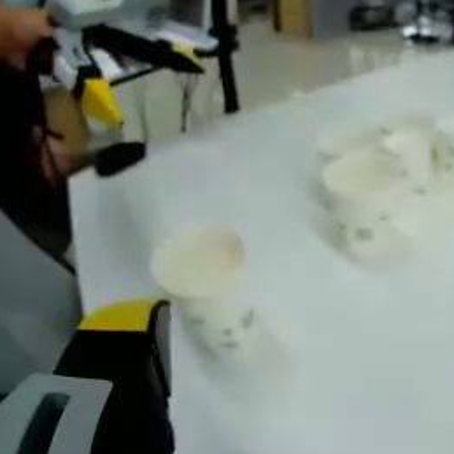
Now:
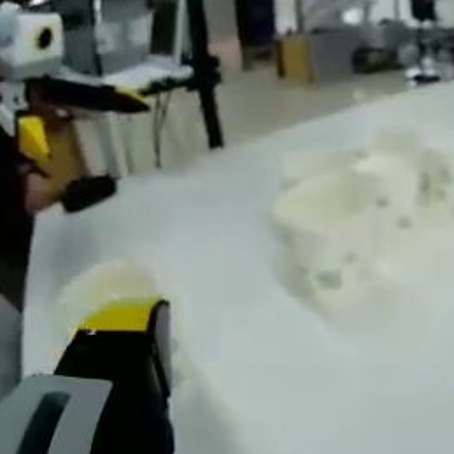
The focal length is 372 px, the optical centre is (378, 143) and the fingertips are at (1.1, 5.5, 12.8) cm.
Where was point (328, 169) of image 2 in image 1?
[358, 143]
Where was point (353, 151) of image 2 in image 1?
[377, 128]
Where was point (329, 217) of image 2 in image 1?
[363, 186]
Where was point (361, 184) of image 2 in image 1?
[386, 160]
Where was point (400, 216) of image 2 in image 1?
[416, 185]
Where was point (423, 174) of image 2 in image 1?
[433, 148]
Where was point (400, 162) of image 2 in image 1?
[416, 139]
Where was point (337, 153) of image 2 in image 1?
[363, 129]
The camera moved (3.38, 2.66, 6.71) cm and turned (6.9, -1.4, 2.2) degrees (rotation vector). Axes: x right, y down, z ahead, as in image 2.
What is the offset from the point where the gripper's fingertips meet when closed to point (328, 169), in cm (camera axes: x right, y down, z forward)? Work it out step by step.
Same point in image 1: (358, 143)
Lens distortion: small
Corrected for the turn = (358, 143) rotated by (-6.9, 1.4, -2.2) degrees = (368, 189)
Shift in x = 368 - 328 = 40 px
Pixels from centre = 368 - 378 = -10 px
Depth = (focal length × move right - pixels from centre × move ahead) / shift = (372 × 3.38 - (-10) × 6.71) / 40 = (1257.36 - (-67.1)) / 40 = 1324.46 / 40 = 33.1 cm
Right of the camera = (x - centre x) × depth / focal length = (328 - 378) × 33.1 / 372 = -4.4 cm
Down from the camera = (y - centre y) × depth / focal length = (169 - 143) × 33.1 / 372 = 2.3 cm
From the fingertips = (right, down, depth) - fingertips = (-4.4, 2.3, 33.1) - (1.1, 5.5, 12.8) = (-5.5, -3.2, 20.3) cm
Between the fingers? no
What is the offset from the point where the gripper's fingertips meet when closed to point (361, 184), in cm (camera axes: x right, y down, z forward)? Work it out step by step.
Same point in image 1: (386, 160)
Lens distortion: small
Corrected for the turn = (386, 160) rotated by (-6.9, 1.4, -2.2) degrees = (397, 205)
Shift in x = 397 - 361 = 36 px
Pixels from centre = 397 - 378 = 19 px
Depth = (focal length × move right - pixels from centre × move ahead) / shift = (372 × 3.38 - 19 × 6.71) / 36 = (1257.36 - 127.49) / 36 = 1129.87 / 36 = 31.4 cm
Right of the camera = (x - centre x) × depth / focal length = (361 - 378) × 31.4 / 372 = -1.4 cm
Down from the camera = (y - centre y) × depth / focal length = (184 - 143) × 31.4 / 372 = 3.5 cm
From the fingertips = (right, down, depth) - fingertips = (-1.4, 3.5, 31.4) - (1.1, 5.5, 12.8) = (-2.5, -2.0, 18.6) cm
Between the fingers? no
